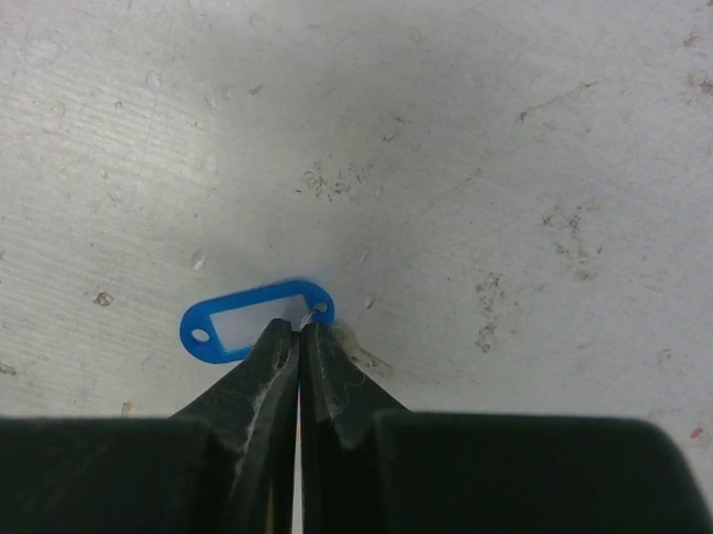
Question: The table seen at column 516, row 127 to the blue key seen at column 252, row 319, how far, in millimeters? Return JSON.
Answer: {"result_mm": 94}

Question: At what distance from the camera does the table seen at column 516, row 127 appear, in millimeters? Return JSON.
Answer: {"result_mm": 140}

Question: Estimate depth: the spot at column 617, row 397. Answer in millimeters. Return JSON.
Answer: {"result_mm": 191}

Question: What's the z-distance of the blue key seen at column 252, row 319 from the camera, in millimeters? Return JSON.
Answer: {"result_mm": 155}

